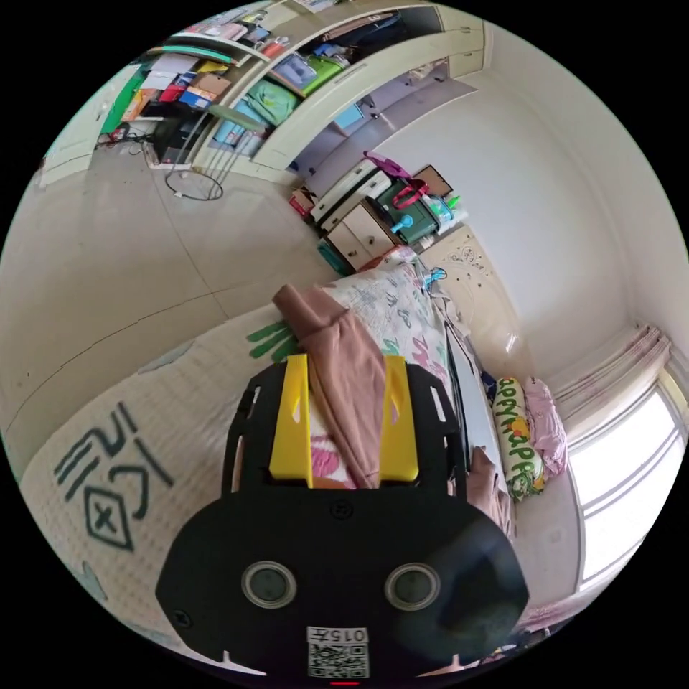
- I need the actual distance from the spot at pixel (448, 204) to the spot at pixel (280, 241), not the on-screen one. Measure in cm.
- 191 centimeters
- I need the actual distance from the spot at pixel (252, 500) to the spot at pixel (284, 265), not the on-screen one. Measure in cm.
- 166 centimeters
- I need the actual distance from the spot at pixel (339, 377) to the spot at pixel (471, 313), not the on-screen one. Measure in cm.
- 267 centimeters
